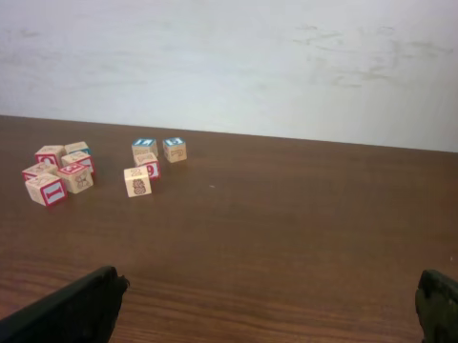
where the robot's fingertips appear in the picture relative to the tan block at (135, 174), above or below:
below
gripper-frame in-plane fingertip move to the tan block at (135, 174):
183 mm left and 109 mm down
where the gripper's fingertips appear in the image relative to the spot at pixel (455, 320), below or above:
above
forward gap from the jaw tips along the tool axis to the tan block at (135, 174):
308 mm
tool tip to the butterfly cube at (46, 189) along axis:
274 mm
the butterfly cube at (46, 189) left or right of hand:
left
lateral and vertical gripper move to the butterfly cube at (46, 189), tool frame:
285 mm left and 114 mm down
